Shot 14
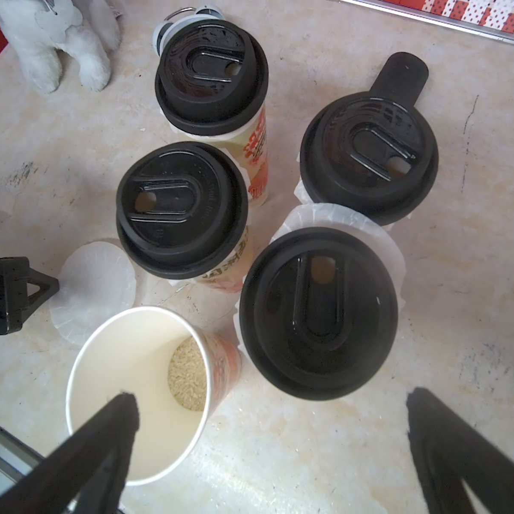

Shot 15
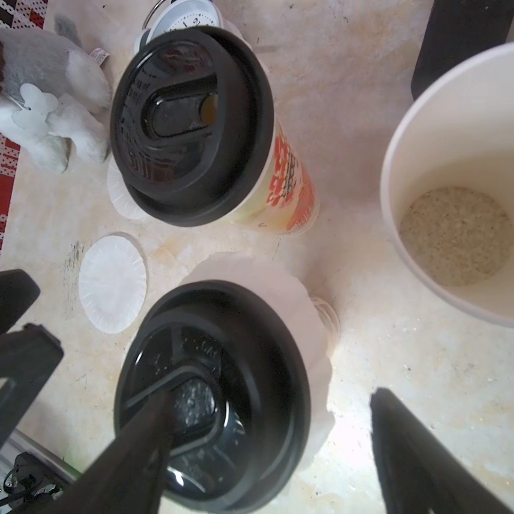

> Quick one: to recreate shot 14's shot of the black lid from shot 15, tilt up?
yes
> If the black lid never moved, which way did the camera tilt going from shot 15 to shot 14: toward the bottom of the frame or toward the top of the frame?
toward the top of the frame
